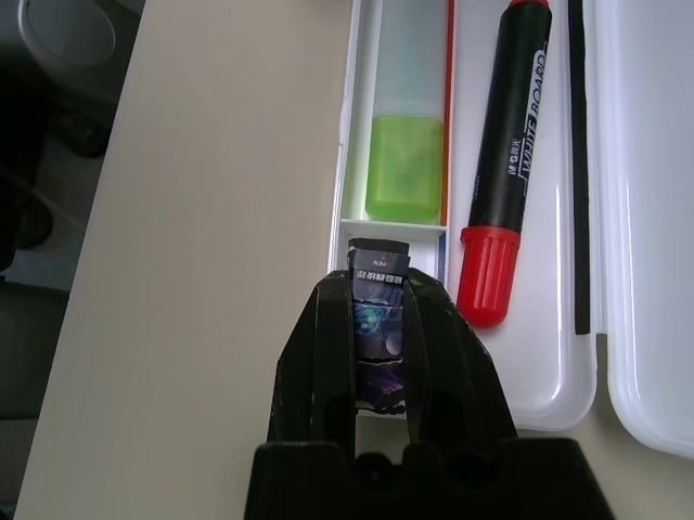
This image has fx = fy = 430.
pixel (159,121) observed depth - 16.6 cm
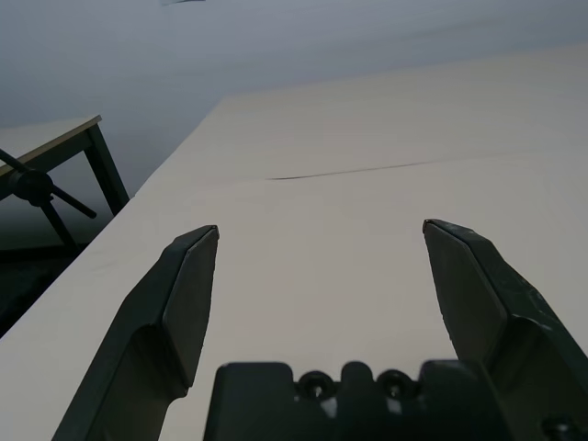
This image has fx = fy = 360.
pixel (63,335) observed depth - 25.6 cm
